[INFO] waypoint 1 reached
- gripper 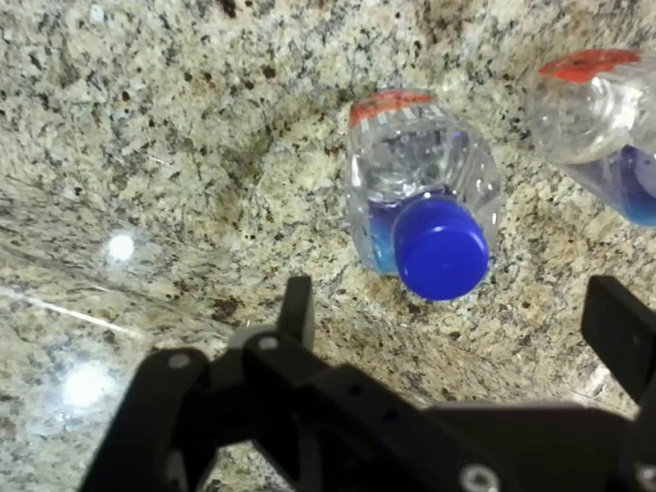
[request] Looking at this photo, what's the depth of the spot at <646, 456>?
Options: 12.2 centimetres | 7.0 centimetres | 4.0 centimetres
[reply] 7.0 centimetres
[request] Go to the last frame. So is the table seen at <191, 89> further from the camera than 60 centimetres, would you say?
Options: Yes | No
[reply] No
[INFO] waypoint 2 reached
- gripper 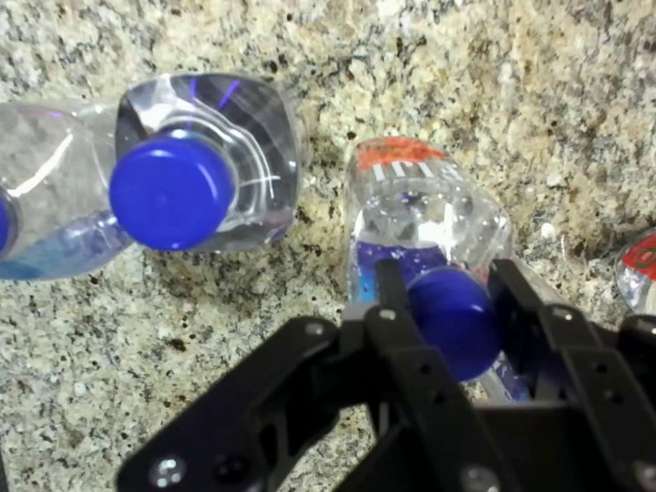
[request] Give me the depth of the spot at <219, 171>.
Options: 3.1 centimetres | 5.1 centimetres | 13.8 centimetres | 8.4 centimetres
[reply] 13.8 centimetres
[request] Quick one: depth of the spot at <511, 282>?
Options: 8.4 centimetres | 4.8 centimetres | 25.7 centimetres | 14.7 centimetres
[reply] 14.7 centimetres
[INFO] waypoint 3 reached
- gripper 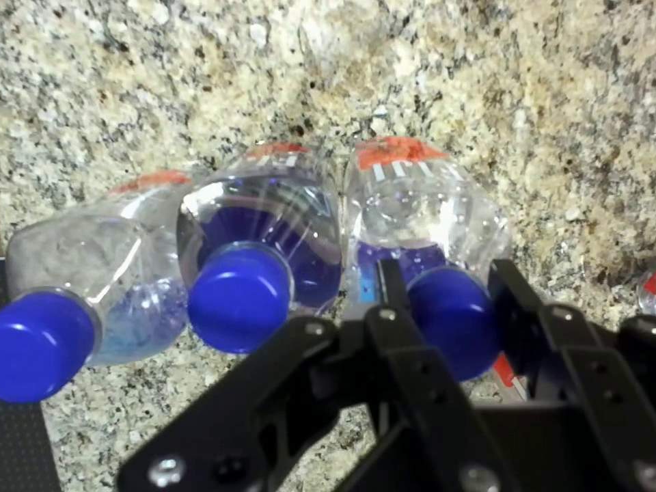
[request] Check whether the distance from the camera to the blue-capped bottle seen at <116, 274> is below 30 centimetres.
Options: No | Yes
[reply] Yes
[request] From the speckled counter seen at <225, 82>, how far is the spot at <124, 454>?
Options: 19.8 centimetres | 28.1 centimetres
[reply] 28.1 centimetres
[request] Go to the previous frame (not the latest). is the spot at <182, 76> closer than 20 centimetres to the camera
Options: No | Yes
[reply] Yes
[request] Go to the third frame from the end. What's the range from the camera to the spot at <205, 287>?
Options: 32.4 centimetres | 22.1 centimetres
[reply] 32.4 centimetres
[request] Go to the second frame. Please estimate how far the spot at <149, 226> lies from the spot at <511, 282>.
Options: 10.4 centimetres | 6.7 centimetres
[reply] 10.4 centimetres
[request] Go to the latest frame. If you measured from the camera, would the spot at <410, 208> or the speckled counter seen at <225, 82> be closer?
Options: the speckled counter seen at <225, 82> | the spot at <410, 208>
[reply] the spot at <410, 208>
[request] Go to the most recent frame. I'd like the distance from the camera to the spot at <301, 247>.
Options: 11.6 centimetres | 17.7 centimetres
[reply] 17.7 centimetres
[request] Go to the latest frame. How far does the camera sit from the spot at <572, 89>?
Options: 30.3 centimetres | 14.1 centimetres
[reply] 30.3 centimetres
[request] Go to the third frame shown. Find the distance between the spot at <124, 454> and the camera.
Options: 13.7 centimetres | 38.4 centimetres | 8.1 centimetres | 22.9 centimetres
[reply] 38.4 centimetres
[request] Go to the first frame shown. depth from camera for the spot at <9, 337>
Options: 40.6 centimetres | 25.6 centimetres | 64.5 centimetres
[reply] 25.6 centimetres
